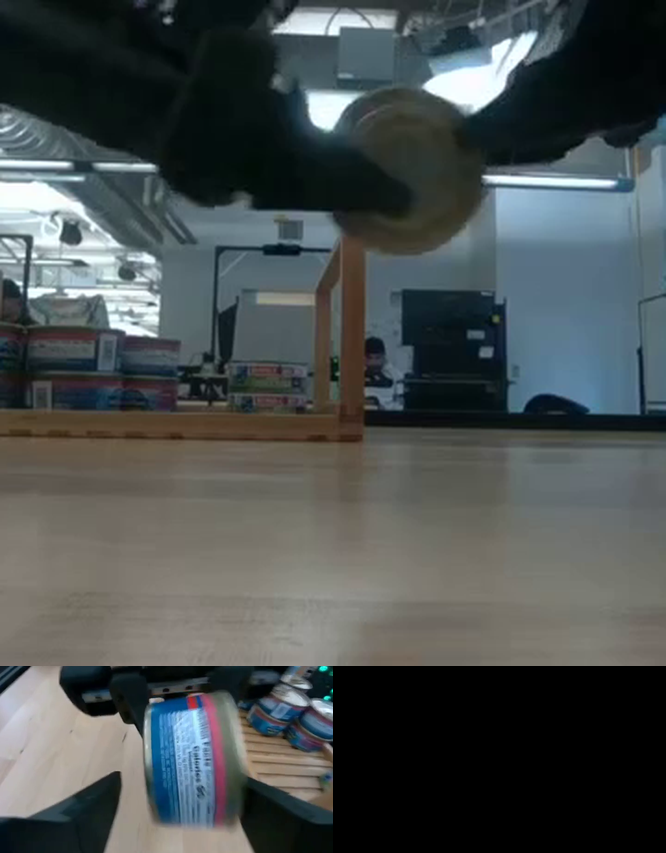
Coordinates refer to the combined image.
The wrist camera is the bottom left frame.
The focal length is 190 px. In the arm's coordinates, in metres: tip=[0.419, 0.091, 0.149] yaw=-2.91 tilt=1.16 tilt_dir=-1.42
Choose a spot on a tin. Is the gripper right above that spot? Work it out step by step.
Tin: at (193, 757)
Where the gripper would land: (173, 783)
Gap right in the picture: about 0.002 m
Gap up in the picture: about -0.005 m (measured in the arm's xy plane; from this camera angle, the point appears above the landing spot)
Picture right, in the arm's axes = (cos(yaw), sin(yaw)) = (cos(-2.91), sin(-2.91)) = (-0.973, -0.230)
Picture up, in the arm's axes = (-sin(yaw), cos(yaw)) = (0.230, -0.973)
Move = gap right * picture right + gap up * picture up = 0.002 * (-0.973, -0.230) + (-0.005) * (0.230, -0.973) = (-0.003, 0.004) m
New position = tip + move = (0.419, 0.091) + (-0.003, 0.004) = (0.416, 0.095) m
Distance to move = sqrt((-0.003)^2 + 0.004^2) = 0.005 m
Lined up (within 0.02 m)? 0.005 < 0.02, so yes
